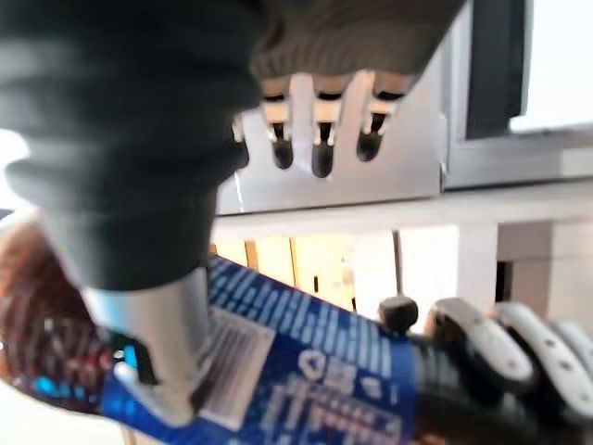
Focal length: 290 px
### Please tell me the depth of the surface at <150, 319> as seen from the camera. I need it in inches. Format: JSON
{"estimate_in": 2.9}

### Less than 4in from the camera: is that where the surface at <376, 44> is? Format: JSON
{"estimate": true}

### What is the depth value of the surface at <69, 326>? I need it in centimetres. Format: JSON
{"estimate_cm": 11.2}

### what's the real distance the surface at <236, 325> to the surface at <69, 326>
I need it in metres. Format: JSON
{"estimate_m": 0.064}

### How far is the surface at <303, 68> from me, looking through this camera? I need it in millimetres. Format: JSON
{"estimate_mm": 88}

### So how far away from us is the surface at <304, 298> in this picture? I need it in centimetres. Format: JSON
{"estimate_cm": 15.1}

